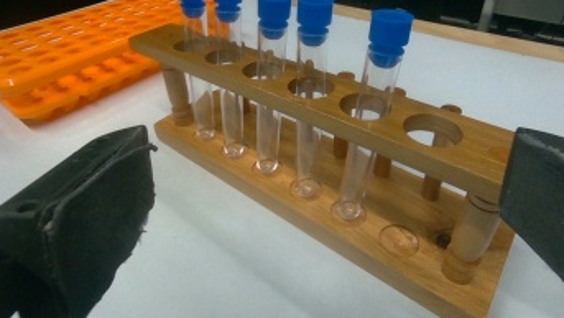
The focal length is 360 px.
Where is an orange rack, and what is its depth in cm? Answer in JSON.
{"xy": [60, 60], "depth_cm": 30.0}
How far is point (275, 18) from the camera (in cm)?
16.4
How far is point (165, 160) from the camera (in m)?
0.264
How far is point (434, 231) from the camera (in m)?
0.188
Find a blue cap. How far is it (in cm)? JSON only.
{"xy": [392, 22], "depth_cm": 13.2}
